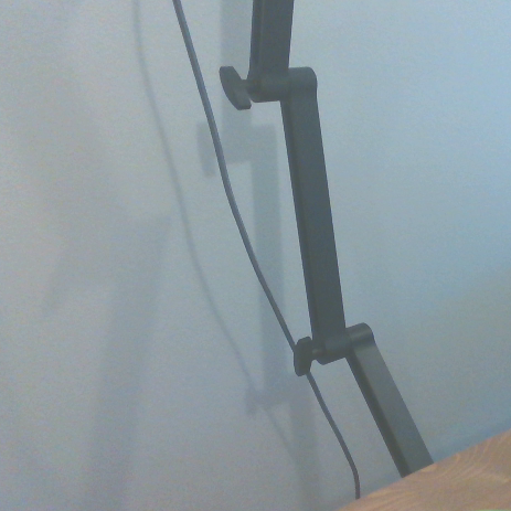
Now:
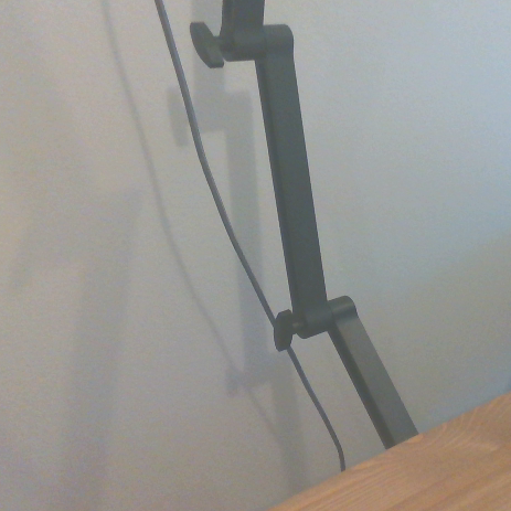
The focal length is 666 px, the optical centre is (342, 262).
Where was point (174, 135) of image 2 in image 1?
[202, 166]
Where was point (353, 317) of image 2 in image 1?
[371, 344]
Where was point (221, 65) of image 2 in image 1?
[248, 107]
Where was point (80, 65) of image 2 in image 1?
[114, 102]
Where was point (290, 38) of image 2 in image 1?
[314, 80]
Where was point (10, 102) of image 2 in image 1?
[48, 137]
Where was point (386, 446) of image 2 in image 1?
[401, 474]
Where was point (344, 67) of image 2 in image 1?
[366, 101]
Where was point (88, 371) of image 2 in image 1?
[115, 391]
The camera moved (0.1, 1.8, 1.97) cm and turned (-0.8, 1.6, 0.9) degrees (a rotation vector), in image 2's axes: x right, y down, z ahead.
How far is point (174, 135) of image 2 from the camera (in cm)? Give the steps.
Match in image 1: (202, 166)
Lens distortion: small
With the camera's turn undone = (202, 166) rotated by (0.8, -1.6, -0.9) degrees = (181, 158)
Shift in y = 158 - 135 = 23 px
Pixels from centre = 158 - 262 = -104 px
Depth = (focal length · move down - pixels from centre · move ahead) / shift = (666 · 1.8 - (-104) · 1.97) / 23 = (1198.8 - (-204.88)) / 23 = 1403.68 / 23 = 61.0 cm
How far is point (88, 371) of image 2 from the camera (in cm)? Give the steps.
Match in image 1: (115, 391)
Lens distortion: small
With the camera's turn undone = (115, 391) rotated by (0.8, -1.6, -0.9) degrees = (97, 386)
Shift in y = 386 - 371 = 15 px
Pixels from centre = 386 - 262 = 124 px
Depth = (focal length · move down - pixels from centre · move ahead) / shift = (666 · 1.8 - 124 · 1.97) / 15 = (1198.8 - 244.28) / 15 = 954.52 / 15 = 63.6 cm
